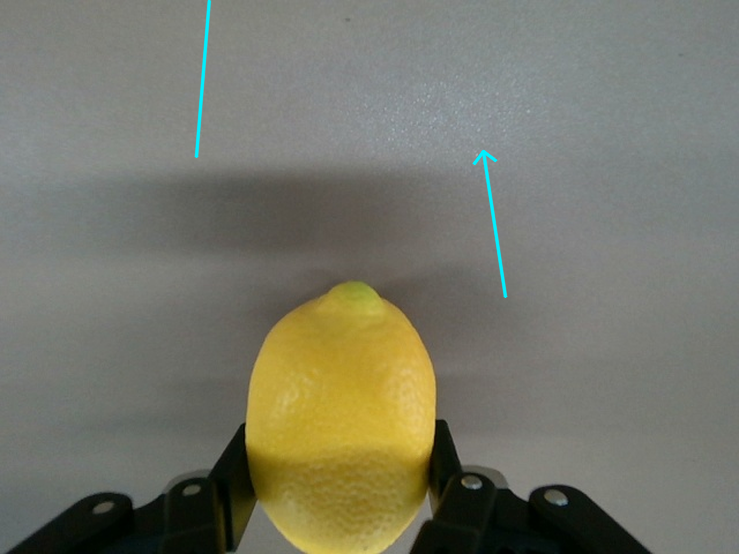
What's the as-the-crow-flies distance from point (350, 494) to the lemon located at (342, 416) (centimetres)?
2.2 cm

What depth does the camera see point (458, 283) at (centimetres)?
17.3 cm

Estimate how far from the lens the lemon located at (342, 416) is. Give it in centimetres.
12.8 cm

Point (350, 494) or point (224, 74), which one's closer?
point (350, 494)

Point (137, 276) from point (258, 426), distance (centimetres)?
8.2 cm

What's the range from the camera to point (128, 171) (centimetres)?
16.2 cm

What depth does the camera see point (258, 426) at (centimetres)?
13.4 cm

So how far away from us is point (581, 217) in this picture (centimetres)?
16.6 cm

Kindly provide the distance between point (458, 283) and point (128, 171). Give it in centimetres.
13.0 cm

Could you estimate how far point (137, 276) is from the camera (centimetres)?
17.2 cm

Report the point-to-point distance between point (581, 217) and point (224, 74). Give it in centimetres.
13.8 cm

